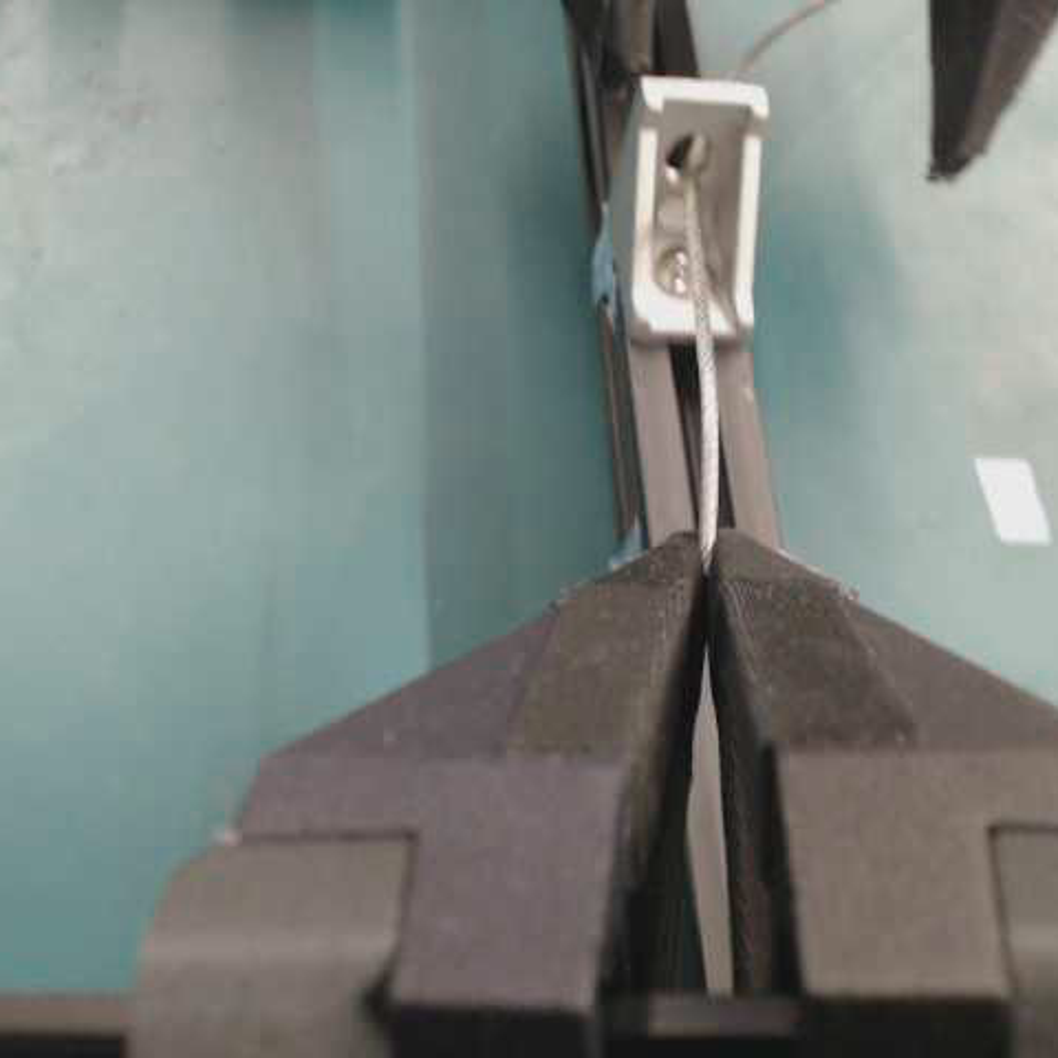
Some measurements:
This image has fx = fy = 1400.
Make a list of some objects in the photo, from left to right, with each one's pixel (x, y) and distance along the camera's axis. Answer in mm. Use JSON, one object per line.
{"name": "white metal bracket", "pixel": [646, 214], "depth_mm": 211}
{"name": "white paper piece", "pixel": [1008, 486], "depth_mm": 261}

